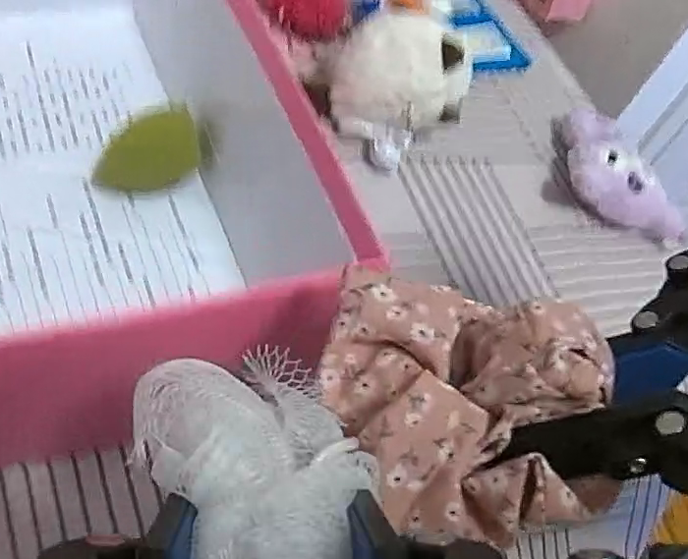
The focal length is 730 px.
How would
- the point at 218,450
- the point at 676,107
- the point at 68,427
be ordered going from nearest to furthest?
the point at 218,450
the point at 68,427
the point at 676,107

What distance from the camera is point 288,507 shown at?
5.69 inches

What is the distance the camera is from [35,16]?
0.406 m

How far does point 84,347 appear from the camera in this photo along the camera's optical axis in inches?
7.78

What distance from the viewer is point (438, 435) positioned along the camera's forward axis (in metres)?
0.188

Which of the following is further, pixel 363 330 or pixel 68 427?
pixel 68 427

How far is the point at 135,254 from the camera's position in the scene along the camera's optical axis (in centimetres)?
33.6

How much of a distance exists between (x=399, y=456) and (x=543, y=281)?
10.78 inches

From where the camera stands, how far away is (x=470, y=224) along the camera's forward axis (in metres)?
0.439

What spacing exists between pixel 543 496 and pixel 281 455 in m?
0.071

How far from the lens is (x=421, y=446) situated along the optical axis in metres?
0.188

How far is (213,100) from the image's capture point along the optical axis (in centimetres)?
34.9

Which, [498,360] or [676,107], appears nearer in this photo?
[498,360]

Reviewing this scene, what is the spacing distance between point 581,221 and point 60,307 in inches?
13.46

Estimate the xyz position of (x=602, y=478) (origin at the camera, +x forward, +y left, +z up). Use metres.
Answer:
(0.177, -0.068, -0.050)

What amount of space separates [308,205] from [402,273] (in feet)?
0.409

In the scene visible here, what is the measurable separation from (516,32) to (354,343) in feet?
1.621

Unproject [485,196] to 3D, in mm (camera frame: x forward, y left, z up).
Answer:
(461, -90, 53)

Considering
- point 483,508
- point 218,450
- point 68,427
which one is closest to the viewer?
point 218,450

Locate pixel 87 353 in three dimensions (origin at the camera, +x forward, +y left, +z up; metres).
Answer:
(0.202, 0.074, -0.021)

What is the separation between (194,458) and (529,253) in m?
0.332

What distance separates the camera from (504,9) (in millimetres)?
627

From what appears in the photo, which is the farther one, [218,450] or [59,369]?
[59,369]
